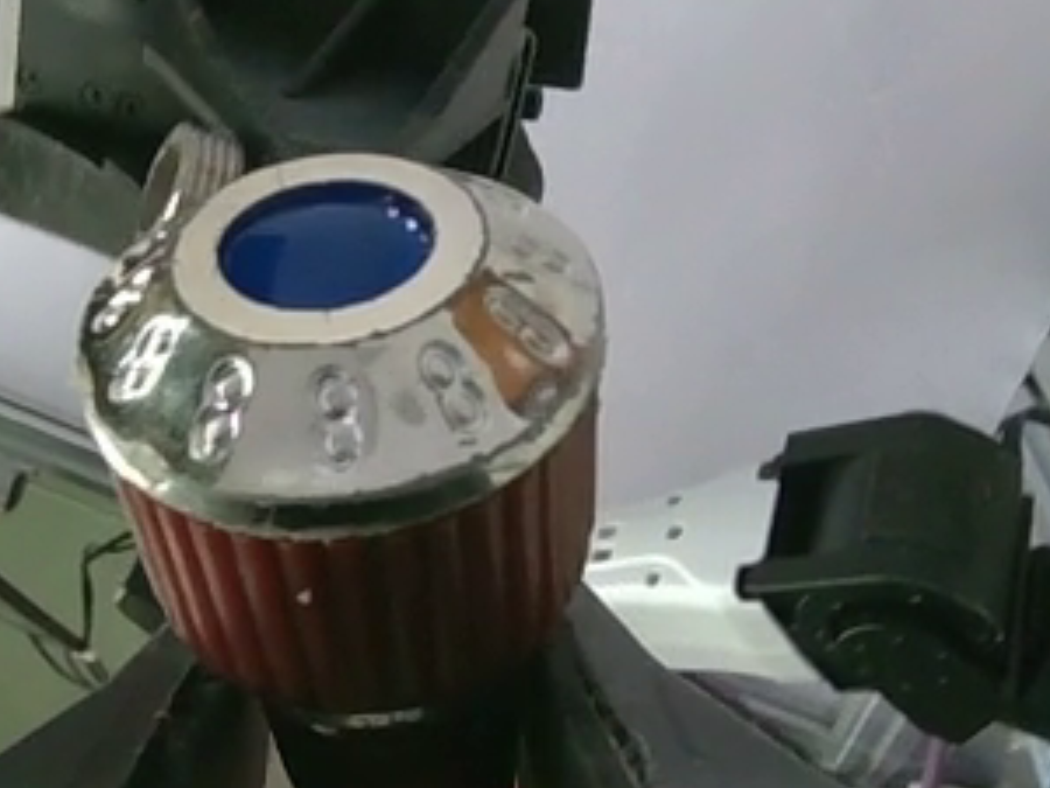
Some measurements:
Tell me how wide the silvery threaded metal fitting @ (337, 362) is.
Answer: approximately 3.5 cm
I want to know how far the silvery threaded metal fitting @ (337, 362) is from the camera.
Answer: approximately 9.2 cm
